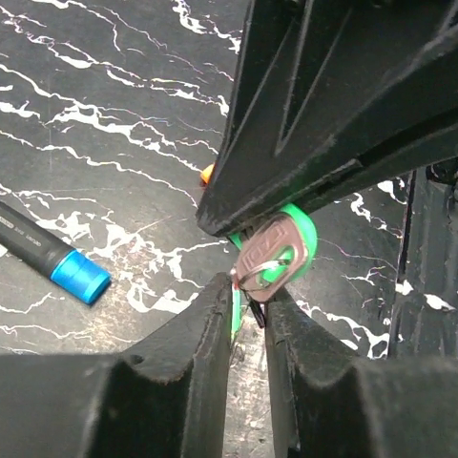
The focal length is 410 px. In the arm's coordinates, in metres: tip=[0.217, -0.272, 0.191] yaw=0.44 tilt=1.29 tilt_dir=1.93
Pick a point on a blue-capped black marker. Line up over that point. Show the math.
Blue-capped black marker: pixel (31, 243)
Where the gripper would land: (246, 282)
Error right in the image ≈ -0.116 m
Error up in the image ≈ 0.065 m
Image right, in the arm's axes = (cos(yaw), sin(yaw)) = (cos(0.44), sin(0.44)) = (0.905, 0.426)
Image up, in the arm's axes = (-sin(yaw), cos(yaw)) = (-0.426, 0.905)
Move = error right × image right + error up × image up = -0.116 × (0.905, 0.426) + 0.065 × (-0.426, 0.905) = (-0.133, 0.009) m
Goal = tip + move = (0.217, -0.272) + (-0.133, 0.009) = (0.084, -0.263) m
Length of the move = √((-0.133)² + 0.009²) = 0.133 m
Lined up already (within 0.02 m)? 0.133 ≥ 0.02, so no
